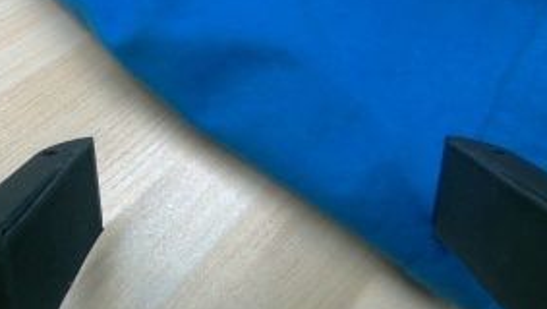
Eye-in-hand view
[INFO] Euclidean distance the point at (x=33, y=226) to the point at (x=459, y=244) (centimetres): 7.9
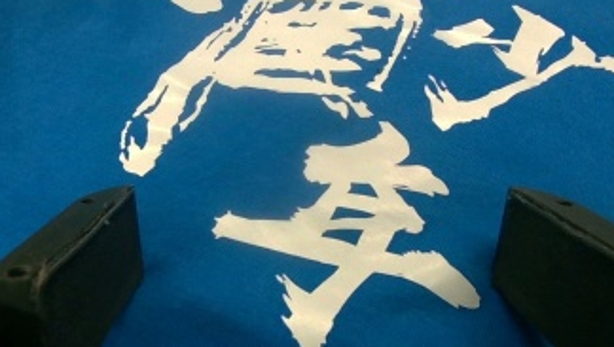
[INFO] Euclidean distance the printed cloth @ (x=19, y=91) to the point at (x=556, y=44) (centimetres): 17.5
